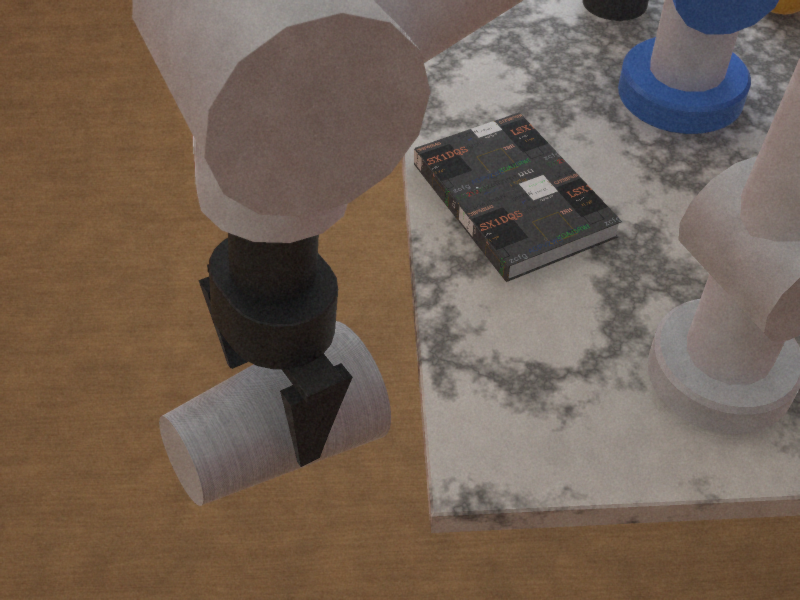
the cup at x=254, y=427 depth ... 510 millimeters
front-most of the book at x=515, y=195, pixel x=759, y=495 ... pixel x=759, y=495
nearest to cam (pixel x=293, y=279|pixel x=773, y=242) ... pixel x=293, y=279
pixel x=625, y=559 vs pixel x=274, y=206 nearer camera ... pixel x=274, y=206
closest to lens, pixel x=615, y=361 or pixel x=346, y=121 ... pixel x=346, y=121
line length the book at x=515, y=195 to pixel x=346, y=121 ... 552 millimeters
